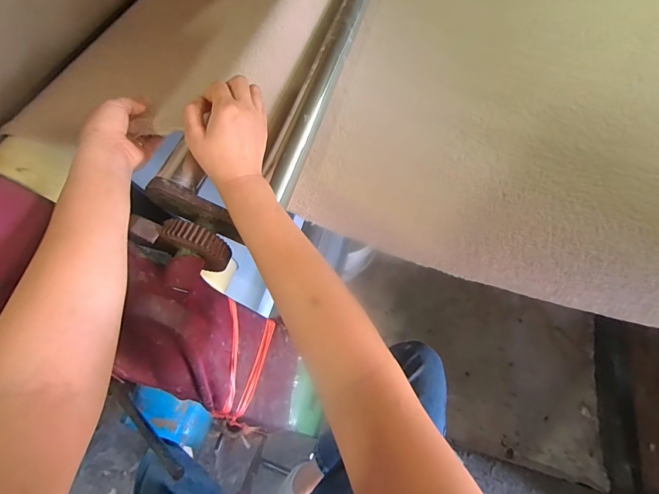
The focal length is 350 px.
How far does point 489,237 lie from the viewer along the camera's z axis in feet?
1.811

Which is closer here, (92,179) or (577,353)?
(92,179)

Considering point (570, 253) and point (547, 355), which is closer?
point (570, 253)

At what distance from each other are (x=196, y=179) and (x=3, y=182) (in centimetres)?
17.3

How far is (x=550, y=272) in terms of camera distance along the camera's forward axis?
553 mm

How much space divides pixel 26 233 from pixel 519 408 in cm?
181.7

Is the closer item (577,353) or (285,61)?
(285,61)

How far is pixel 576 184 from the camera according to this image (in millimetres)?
603

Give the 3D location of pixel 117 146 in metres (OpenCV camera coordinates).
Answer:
(-0.228, -0.109, 0.356)

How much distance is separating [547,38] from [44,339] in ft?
3.589

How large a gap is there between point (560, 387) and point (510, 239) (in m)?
1.388

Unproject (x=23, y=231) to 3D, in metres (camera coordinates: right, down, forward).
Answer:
(-0.286, -0.015, 0.306)

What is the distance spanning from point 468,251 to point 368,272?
1109 millimetres

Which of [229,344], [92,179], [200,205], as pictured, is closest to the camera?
[92,179]

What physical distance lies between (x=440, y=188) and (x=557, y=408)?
1459 mm

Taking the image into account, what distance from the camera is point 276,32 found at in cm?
51.6

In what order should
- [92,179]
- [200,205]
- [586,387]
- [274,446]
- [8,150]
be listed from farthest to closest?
1. [586,387]
2. [274,446]
3. [8,150]
4. [200,205]
5. [92,179]

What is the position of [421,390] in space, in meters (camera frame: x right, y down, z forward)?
(0.164, 0.260, 0.653)

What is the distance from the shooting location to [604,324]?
161.4 cm

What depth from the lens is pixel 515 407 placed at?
1579mm

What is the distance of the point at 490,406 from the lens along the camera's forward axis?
57.72 inches

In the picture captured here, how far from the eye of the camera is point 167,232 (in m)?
0.348

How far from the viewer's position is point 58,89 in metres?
0.557
